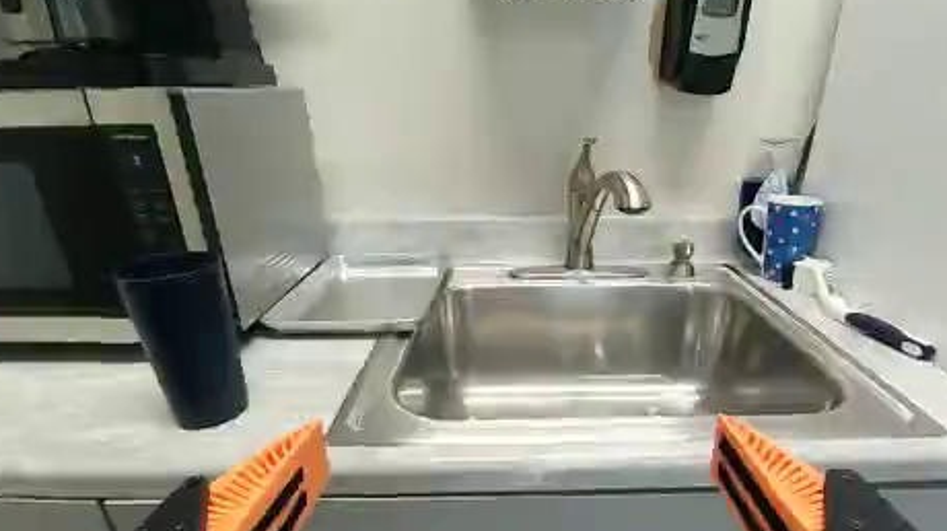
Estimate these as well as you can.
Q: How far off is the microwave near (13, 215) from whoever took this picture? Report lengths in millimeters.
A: approx. 552 mm
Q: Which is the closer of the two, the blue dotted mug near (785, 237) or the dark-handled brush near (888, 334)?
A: the dark-handled brush
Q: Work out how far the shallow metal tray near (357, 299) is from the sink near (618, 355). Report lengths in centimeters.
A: approx. 47.8 cm
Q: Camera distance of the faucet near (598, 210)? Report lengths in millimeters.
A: approx. 836 mm
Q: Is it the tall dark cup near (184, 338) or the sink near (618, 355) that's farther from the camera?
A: the sink
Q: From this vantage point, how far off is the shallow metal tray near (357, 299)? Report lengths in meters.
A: approx. 0.808 m
